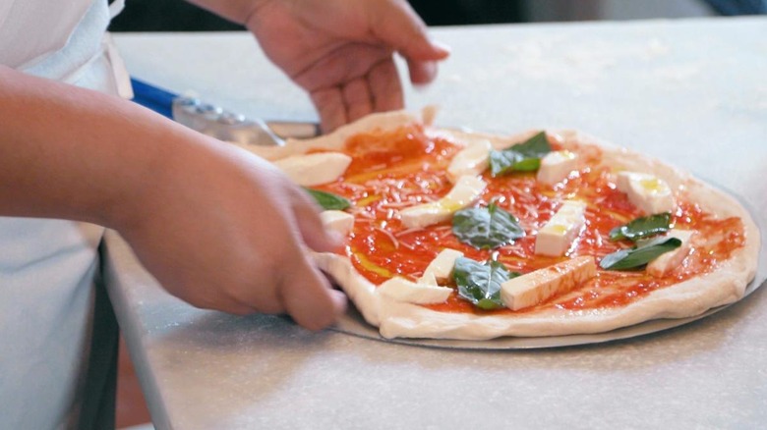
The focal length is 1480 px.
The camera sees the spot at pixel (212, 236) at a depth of 72.5 centimeters.
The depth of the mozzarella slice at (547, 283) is 81.0 centimeters.
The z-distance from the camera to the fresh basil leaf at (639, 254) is 85.1 centimeters.
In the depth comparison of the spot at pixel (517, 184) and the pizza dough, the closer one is the pizza dough.
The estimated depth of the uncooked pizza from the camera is 89.3 centimeters.
